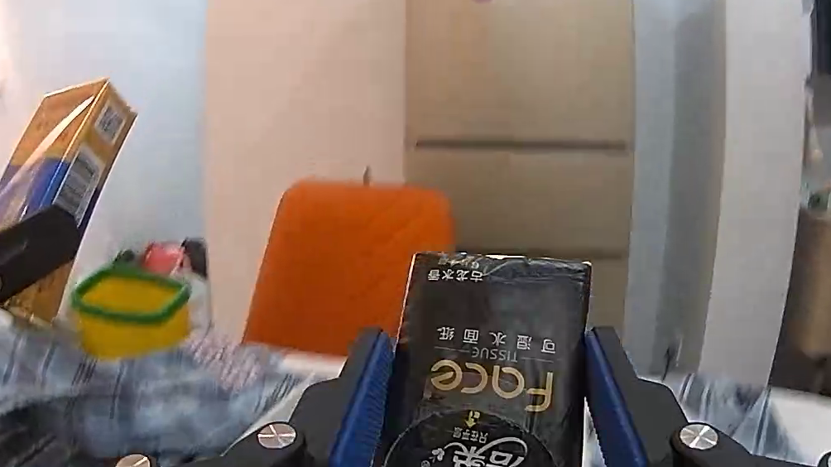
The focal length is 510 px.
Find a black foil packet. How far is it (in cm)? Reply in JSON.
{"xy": [485, 397], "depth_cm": 10.5}
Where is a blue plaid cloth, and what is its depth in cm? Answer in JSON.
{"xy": [80, 416], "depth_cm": 25.9}
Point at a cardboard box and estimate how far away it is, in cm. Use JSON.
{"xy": [66, 151], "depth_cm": 12.3}
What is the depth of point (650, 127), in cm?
162.0
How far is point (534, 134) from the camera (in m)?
1.12
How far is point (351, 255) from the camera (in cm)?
76.0
